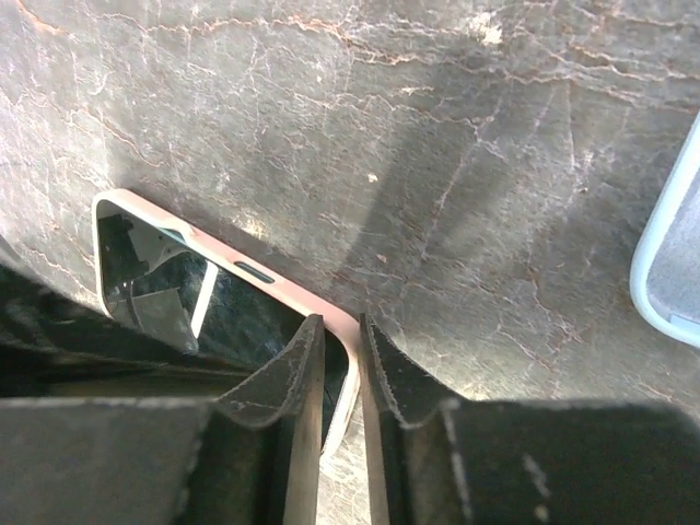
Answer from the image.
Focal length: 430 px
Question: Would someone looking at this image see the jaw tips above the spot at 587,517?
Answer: Yep.

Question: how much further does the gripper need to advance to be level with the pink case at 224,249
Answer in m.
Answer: 0.04

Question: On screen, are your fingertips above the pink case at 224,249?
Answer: Nope.

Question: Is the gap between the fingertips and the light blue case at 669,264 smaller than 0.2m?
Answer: Yep.

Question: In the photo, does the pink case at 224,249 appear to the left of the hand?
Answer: Yep.

